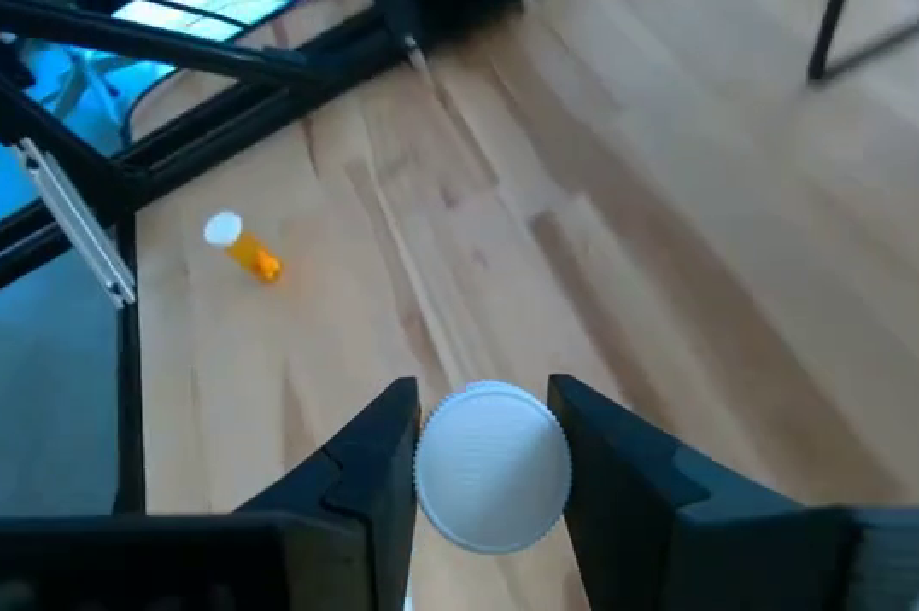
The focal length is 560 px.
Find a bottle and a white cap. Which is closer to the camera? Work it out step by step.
Bottle: pixel (226, 234), depth ≈ 38.0 cm
White cap: pixel (491, 456), depth ≈ 8.8 cm
Compare the depths: 8.8 < 38.0
Closer to the camera: white cap
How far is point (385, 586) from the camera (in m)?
0.071
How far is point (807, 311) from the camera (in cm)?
29.0
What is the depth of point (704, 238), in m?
0.327
